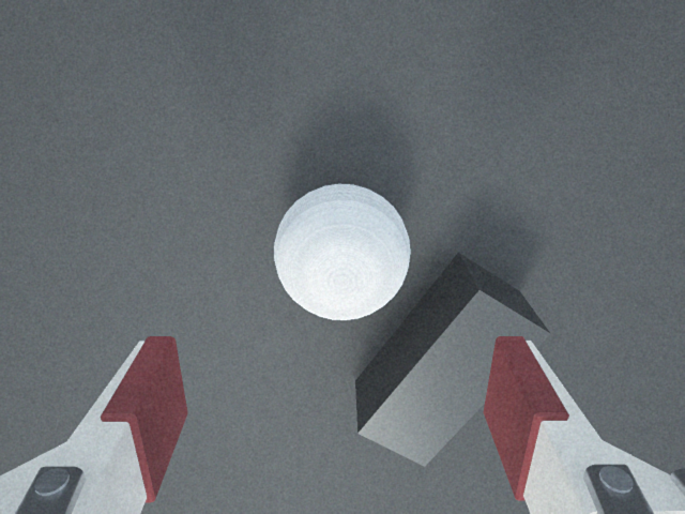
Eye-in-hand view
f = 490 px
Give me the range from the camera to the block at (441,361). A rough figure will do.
7 in.
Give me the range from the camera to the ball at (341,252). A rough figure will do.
5 in.
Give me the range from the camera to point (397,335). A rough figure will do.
8 in.
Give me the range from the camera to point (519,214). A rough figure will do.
7 in.
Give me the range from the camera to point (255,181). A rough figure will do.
7 in.
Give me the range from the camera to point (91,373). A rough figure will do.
8 in.
